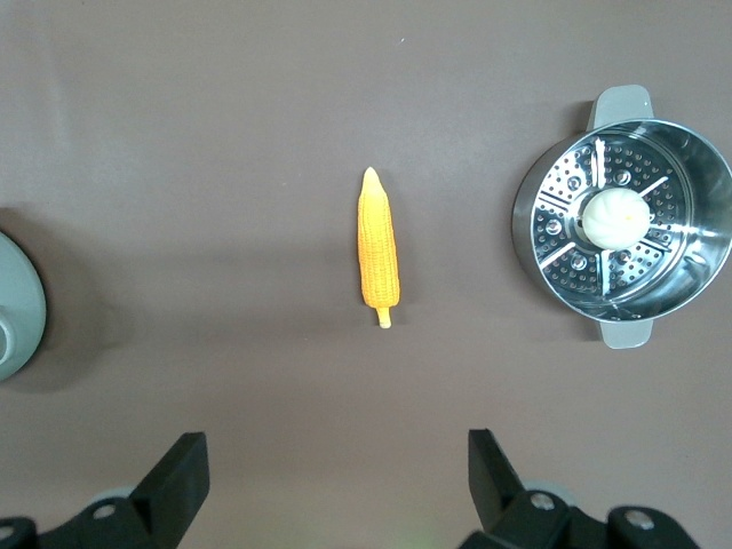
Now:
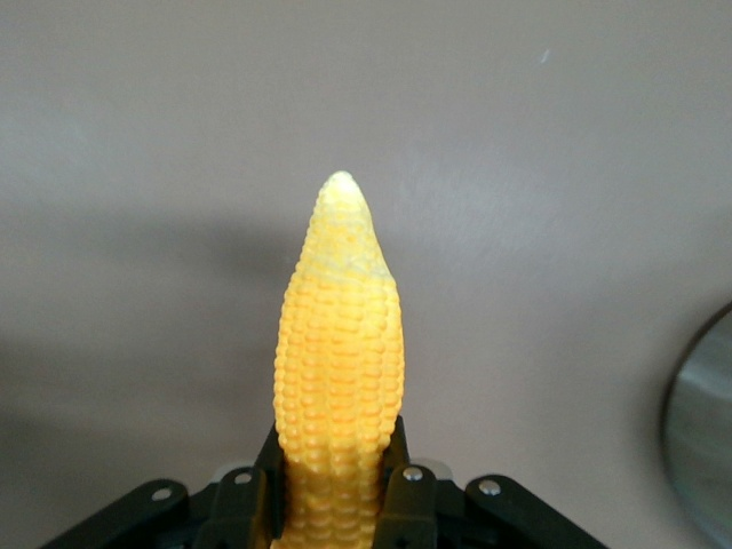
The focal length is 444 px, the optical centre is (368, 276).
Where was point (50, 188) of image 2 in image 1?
[158, 168]
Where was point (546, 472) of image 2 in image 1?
[454, 275]
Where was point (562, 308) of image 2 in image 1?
[442, 180]
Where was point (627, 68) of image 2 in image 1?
[450, 39]
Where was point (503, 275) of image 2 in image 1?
[406, 167]
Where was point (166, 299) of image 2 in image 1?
[229, 216]
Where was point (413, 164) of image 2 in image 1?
[345, 116]
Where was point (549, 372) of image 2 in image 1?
[443, 217]
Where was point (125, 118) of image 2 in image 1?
[190, 123]
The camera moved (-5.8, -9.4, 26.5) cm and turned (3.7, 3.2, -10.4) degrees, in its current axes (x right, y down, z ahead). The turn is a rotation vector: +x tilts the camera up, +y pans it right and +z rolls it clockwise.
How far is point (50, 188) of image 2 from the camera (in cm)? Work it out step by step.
Same point in image 1: (158, 168)
Lens distortion: small
Corrected for the turn = (158, 168) rotated by (-3.7, -3.2, 10.4) degrees = (152, 157)
Shift in x = 152 - 50 = 102 px
Pixels from centre = 152 - 368 = -216 px
Depth = (focal length * move right - pixels from centre * move ahead) / shift = (444 * (-5.8) - (-216) * 26.5) / 102 = (-2575.2 - (-5724)) / 102 = 3148.8 / 102 = 30.9 cm
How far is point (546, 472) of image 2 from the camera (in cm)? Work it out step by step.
Same point in image 1: (454, 275)
Lens distortion: small
Corrected for the turn = (454, 275) rotated by (-3.7, -3.2, 10.4) degrees = (425, 317)
Shift in y = 317 - 472 = -155 px
Pixels from centre = 317 - 276 = 41 px
Depth = (focal length * move down - pixels from centre * move ahead) / shift = (444 * (-9.4) - 41 * 26.5) / (-155) = (-4173.6 - 1086.5) / (-155) = -5260.1 / (-155) = 33.9 cm
